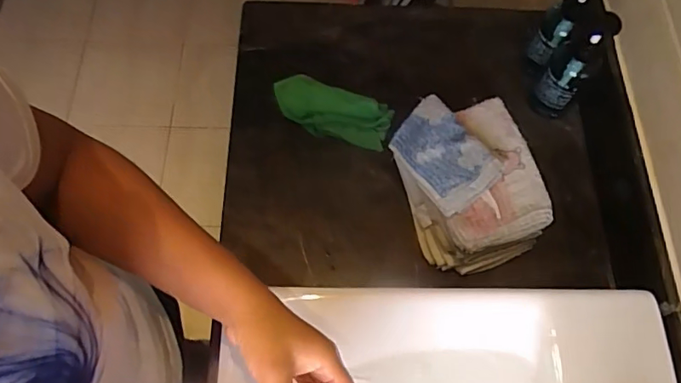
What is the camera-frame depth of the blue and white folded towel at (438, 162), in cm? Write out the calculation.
Opposite edges: (410, 113), (481, 194)
Physical span across the view ≈ 12.6 cm
Span in the image = √((481 − 410)² + (194 − 113)²) = 108 px
Focal length ≈ 520 px
Depth = focal length × physical span ÷ span in the image = 520 × 12.6 ÷ 108 = 60.7 cm
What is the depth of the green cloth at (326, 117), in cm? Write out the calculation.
Opposite edges: (273, 89), (389, 129)
Physical span across the view ≈ 16.9 cm
Span in the image = √((389 − 273)² + (129 − 89)²) = 123 px
Depth = focal length × physical span ÷ span in the image = 520 × 16.9 ÷ 123 = 71.4 cm
